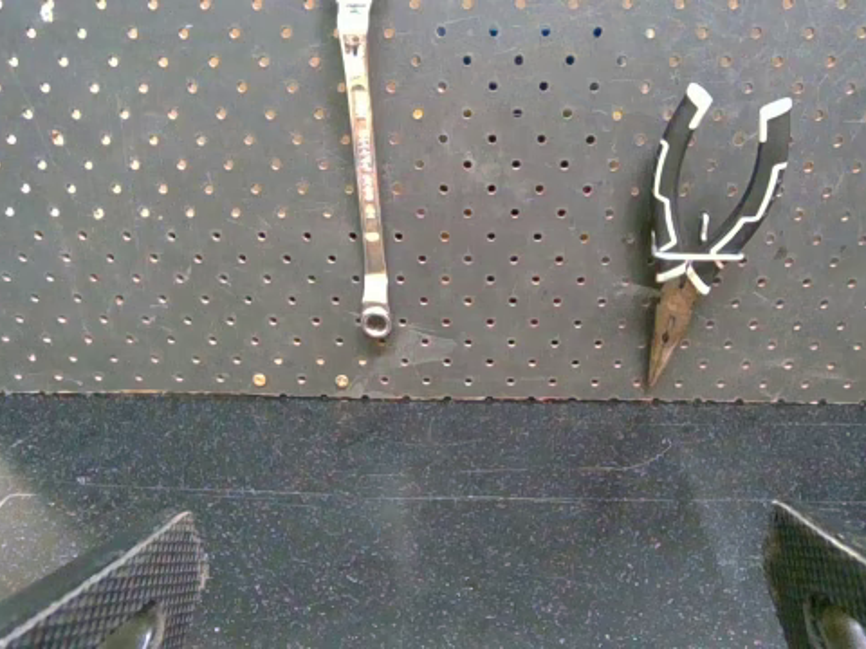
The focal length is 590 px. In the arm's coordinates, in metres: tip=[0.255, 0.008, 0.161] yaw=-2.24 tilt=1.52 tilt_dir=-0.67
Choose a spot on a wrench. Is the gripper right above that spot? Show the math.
Wrench: at (363, 181)
Where the gripper would land: below the image
Error right in the image ≈ -0.070 m
Error up in the image ≈ 0.235 m
Image right, in the arm's axes = (cos(yaw), sin(yaw)) = (cos(-2.24), sin(-2.24)) = (-0.620, -0.784)
Image up, in the arm's axes = (-sin(yaw), cos(yaw)) = (0.784, -0.620)
Move = error right × image right + error up × image up = -0.070 × (-0.620, -0.784) + 0.235 × (0.784, -0.620) = (0.228, -0.091) m
Goal = tip + move = (0.255, 0.008) + (0.228, -0.091) = (0.483, -0.083) m
Length of the move = √(0.228² + (-0.091)²) = 0.245 m
Lined up (within 0.02 m)? 0.245 ≥ 0.02, so no
